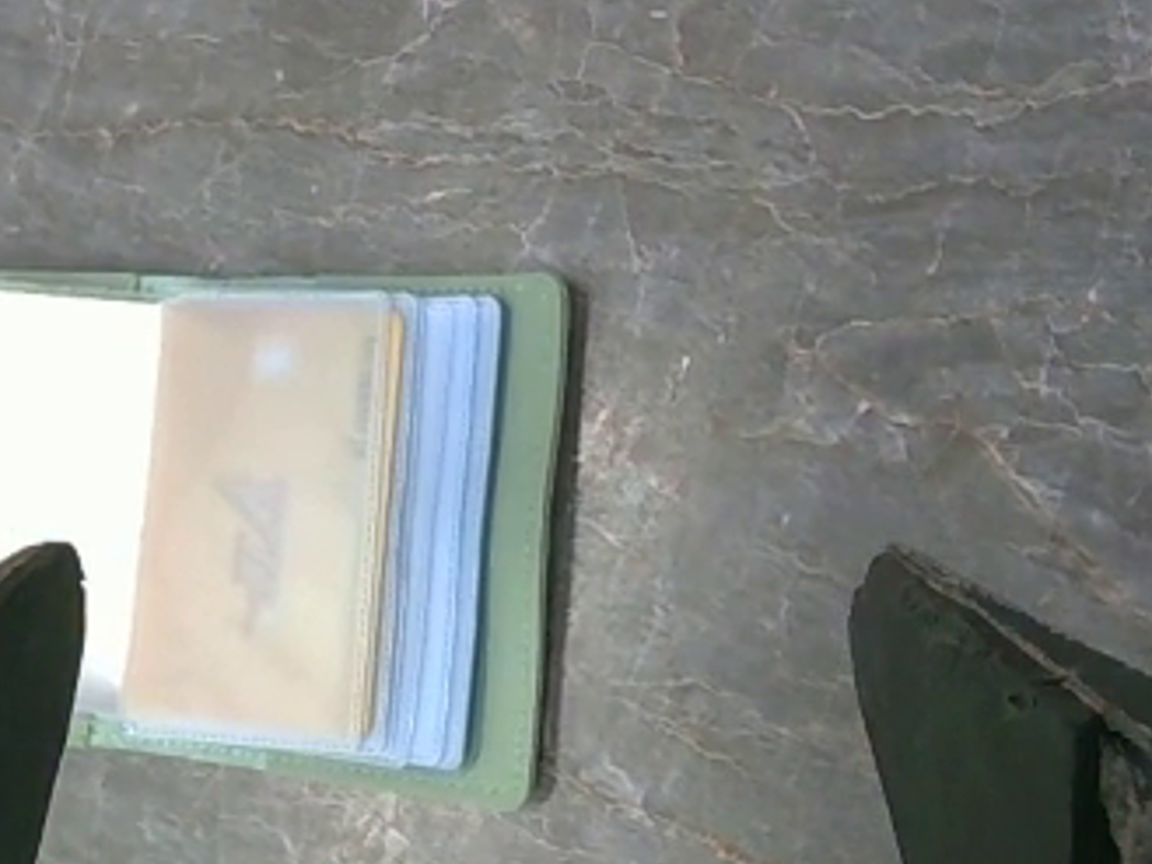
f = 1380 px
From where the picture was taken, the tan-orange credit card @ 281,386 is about 11.0 inches away.
